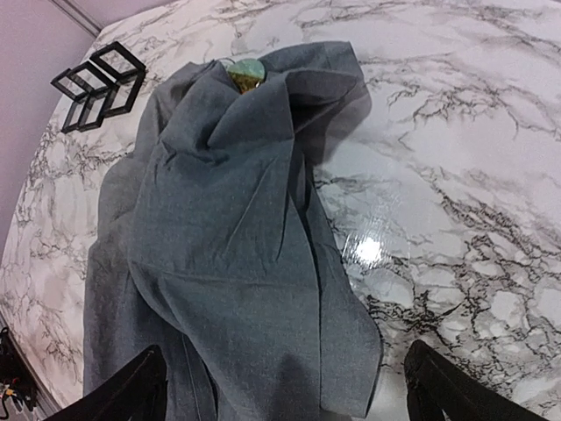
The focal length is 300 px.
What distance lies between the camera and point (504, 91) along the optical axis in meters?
0.20

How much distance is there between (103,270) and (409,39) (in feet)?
1.20

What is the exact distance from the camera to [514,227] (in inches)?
6.92

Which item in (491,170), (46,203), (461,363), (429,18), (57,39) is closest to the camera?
(461,363)

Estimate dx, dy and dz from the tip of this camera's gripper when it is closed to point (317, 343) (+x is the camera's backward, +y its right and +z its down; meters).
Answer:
(-0.099, 0.024, 0.040)

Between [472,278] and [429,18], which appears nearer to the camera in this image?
[472,278]

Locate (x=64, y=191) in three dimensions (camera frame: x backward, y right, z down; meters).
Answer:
(-0.393, -0.349, -0.028)

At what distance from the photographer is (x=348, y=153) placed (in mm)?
241

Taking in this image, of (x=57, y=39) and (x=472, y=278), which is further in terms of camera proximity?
(x=57, y=39)

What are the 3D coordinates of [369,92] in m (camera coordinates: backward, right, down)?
(-0.249, 0.079, -0.105)

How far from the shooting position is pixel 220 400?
0.679 feet

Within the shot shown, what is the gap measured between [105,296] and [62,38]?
680 millimetres

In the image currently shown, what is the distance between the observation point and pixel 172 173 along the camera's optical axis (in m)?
0.20

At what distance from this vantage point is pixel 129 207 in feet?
0.81

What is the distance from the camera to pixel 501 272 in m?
0.17

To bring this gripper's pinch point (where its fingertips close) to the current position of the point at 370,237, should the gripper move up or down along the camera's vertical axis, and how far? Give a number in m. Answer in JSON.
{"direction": "up", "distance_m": 0.032}

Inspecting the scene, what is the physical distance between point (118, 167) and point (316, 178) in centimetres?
19.1

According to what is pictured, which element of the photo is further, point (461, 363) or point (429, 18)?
point (429, 18)

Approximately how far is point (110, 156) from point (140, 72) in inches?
5.41

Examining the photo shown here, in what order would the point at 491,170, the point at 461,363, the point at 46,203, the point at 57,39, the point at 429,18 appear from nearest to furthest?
the point at 461,363 < the point at 491,170 < the point at 429,18 < the point at 46,203 < the point at 57,39

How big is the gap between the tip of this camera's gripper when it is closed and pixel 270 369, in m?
0.11

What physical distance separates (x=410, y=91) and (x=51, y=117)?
0.70 metres

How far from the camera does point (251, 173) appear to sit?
7.97 inches

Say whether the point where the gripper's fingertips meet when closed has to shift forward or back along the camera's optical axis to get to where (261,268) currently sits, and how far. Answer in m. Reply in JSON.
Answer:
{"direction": "forward", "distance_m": 0.104}

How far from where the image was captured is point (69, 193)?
385mm

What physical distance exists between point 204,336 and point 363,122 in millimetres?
210

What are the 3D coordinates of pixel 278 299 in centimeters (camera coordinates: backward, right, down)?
(-19.6, -0.2, 6.1)
